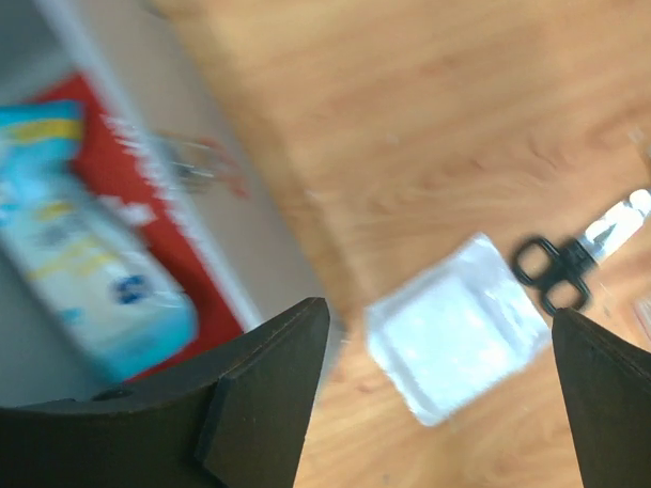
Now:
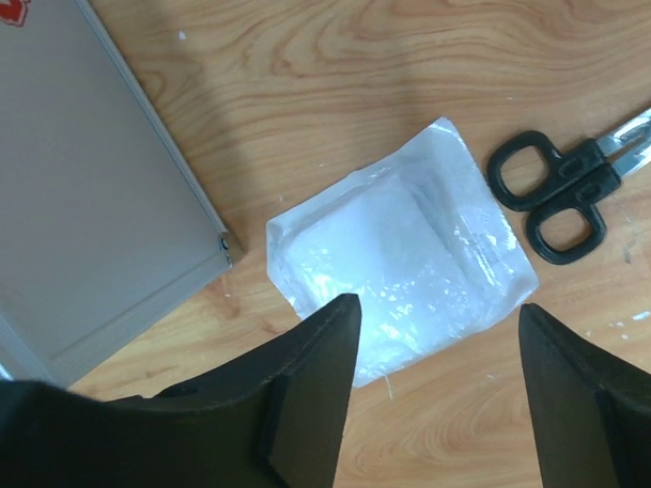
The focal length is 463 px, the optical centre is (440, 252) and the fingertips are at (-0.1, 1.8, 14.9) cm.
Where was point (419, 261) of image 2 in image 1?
[471, 327]
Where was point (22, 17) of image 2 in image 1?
[246, 196]
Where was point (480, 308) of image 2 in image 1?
[514, 357]
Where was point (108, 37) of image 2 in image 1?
[269, 198]
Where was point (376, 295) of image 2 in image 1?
[444, 353]
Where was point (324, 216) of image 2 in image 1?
[408, 301]
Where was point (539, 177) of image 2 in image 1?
[544, 264]
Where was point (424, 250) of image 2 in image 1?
[474, 319]
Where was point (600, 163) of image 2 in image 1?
[581, 253]
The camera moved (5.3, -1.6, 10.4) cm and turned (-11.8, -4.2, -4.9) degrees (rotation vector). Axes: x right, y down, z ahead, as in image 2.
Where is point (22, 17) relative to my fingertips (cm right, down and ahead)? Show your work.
Same point in image 1: (246, 196)
Lens distortion: small
Corrected for the turn = (246, 196) rotated by (11.8, 4.2, 4.9) degrees = (286, 83)
Parallax in x = 286 − 22 = 264 px
Pixels from centre = 286 − 440 = -154 px
Depth = (focal length × move right − pixels from centre × move ahead) / parallax = (463 × 5.3 − (-154) × 10.4) / 264 = (2453.9 − (-1601.6)) / 264 = 4055.5 / 264 = 15.4 cm
Right of the camera ≈ -14.1 cm
Down from the camera ≈ -8.0 cm
Offset = (right, down, depth) − fingertips = (-14.1, -8.0, 15.4) − (-0.1, 1.8, 14.9) = (-14.0, -9.8, 0.5) cm
Between the fingers? no
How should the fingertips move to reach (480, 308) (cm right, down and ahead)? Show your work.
Same point in image 1: (514, 357)
Lens distortion: small
Corrected for the turn = (514, 357) rotated by (11.8, 4.2, 4.9) degrees = (542, 268)
Parallax in x = 542 − 480 = 62 px
Pixels from centre = 542 − 440 = 102 px
Depth = (focal length × move right − pixels from centre × move ahead) / parallax = (463 × 5.3 − 102 × 10.4) / 62 = (2453.9 − 1060.8) / 62 = 1393.1 / 62 = 22.5 cm
Right of the camera = (x − centre x) × depth / focal length = (480 − 440) × 22.5 / 463 = 1.9 cm
Down from the camera = (y − centre y) × depth / focal length = (308 − 252) × 22.5 / 463 = 2.7 cm
Offset = (right, down, depth) − fingertips = (1.9, 2.7, 22.5) − (-0.1, 1.8, 14.9) = (2.0, 0.9, 7.6) cm
Between the fingers? no
